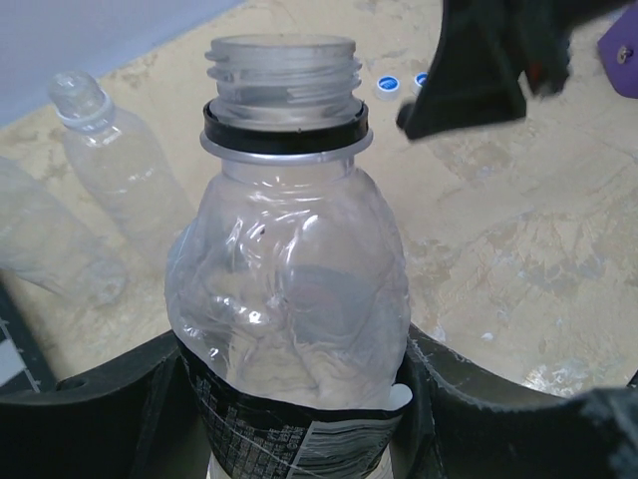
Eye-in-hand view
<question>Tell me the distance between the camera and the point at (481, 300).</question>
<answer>372 millimetres.</answer>
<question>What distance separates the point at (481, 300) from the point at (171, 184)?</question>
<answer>298 millimetres.</answer>
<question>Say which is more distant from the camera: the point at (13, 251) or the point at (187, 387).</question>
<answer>The point at (13, 251).</answer>
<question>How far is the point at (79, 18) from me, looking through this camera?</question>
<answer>515 millimetres.</answer>
